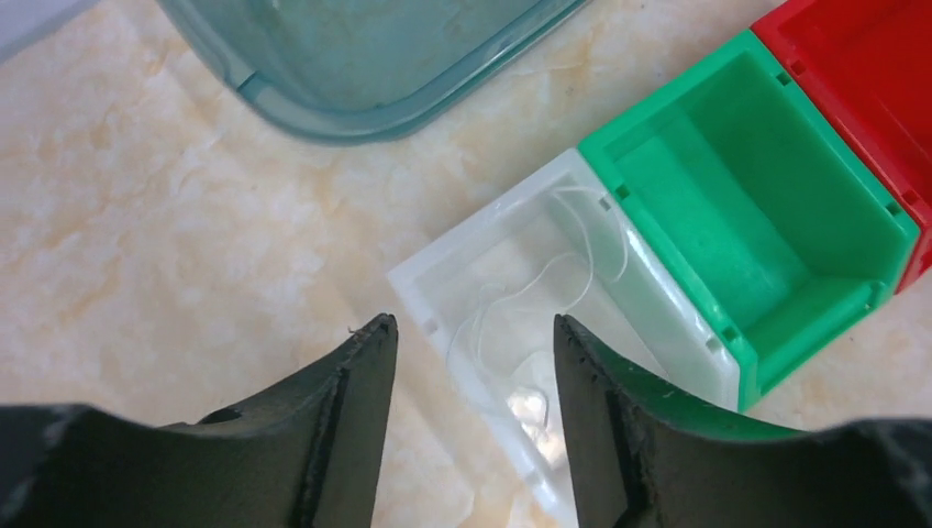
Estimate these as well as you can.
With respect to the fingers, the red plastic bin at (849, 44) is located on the right.
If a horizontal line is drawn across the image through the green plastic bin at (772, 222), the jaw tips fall below it.
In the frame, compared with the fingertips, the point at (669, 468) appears lower.
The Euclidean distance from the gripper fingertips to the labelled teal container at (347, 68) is 26.3 cm.
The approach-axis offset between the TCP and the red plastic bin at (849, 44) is 24.1 cm.
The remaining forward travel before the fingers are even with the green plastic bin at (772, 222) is 14.6 cm.
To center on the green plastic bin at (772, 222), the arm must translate right.
